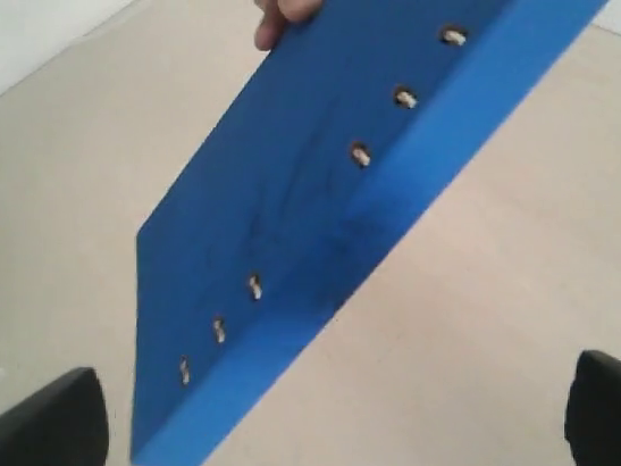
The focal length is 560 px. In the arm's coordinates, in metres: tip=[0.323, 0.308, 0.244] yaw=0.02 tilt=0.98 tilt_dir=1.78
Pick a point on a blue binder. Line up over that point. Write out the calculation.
Blue binder: pixel (377, 97)
Going straight down, the gripper lands: below the picture
Gap right in the picture ≈ 0.014 m
Gap up in the picture ≈ 0.075 m
Picture right, in the arm's axes = (cos(yaw), sin(yaw)) = (cos(0.02), sin(0.02)) = (1.000, 0.020)
Picture up, in the arm's axes = (-sin(yaw), cos(yaw)) = (-0.020, 1.000)
Move = gap right × picture right + gap up × picture up = 0.014 × (1.000, 0.020) + 0.075 × (-0.020, 1.000) = (0.013, 0.075) m
Target = tip + move = (0.323, 0.308) + (0.013, 0.075) = (0.336, 0.383) m
Length of the move = √(0.013² + 0.075²) = 0.076 m
Lined up before moving (within 0.02 m)? 0.076 ≥ 0.02, so no
